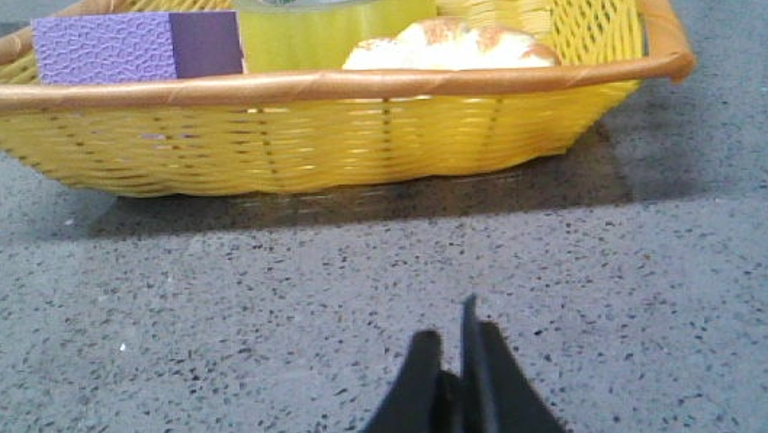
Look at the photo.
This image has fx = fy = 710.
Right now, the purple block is 23.4cm from the gripper tips.
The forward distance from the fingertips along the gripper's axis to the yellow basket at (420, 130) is 16.8cm.
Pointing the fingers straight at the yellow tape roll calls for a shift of 5.4cm to the left and 2.8cm up.
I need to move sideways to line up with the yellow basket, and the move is 1.1cm to the left.
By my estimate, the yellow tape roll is 34.3cm from the camera.
